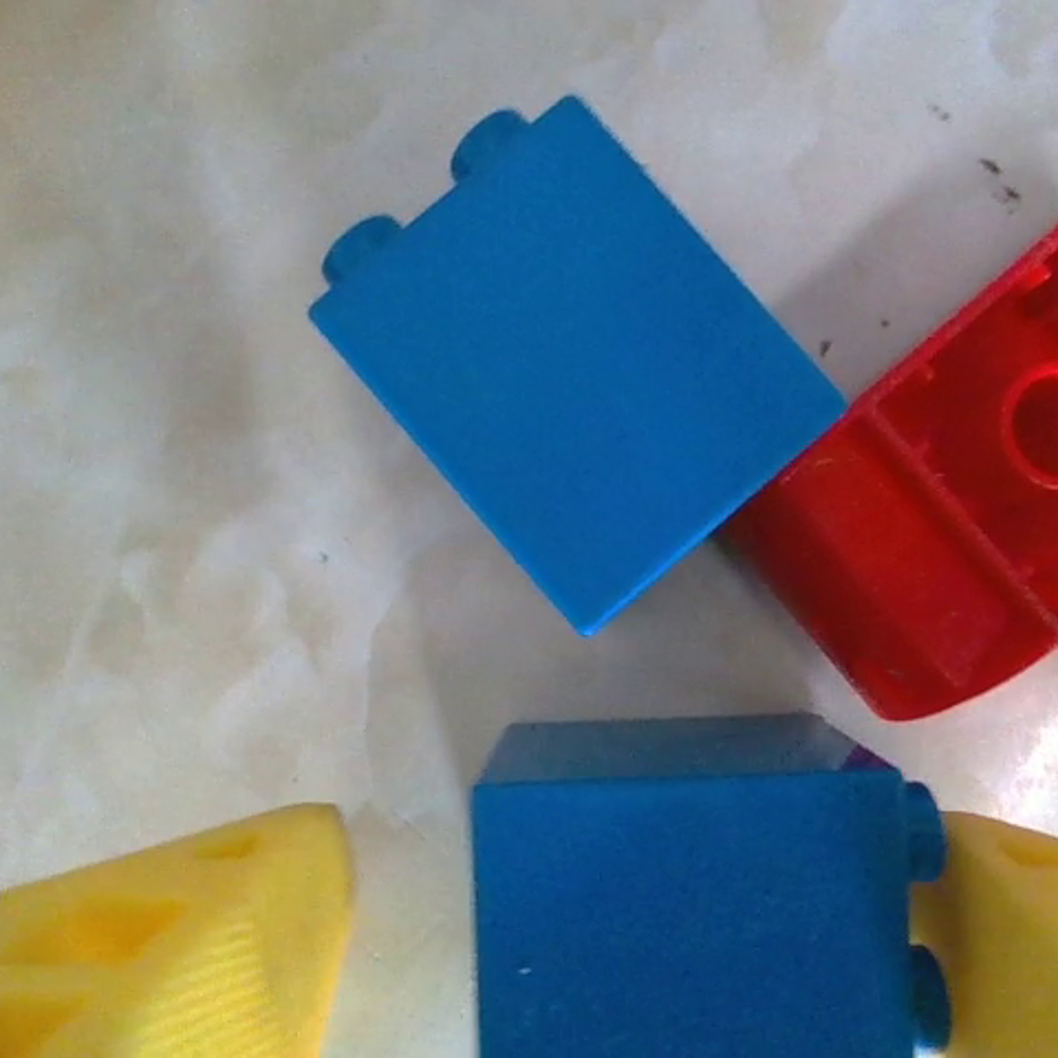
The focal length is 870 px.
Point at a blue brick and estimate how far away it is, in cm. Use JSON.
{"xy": [589, 375], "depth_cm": 7.6}
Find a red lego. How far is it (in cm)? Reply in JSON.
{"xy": [1001, 483], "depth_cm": 8.9}
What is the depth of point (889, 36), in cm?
11.2
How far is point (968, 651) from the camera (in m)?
0.089
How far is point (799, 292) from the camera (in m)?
0.110
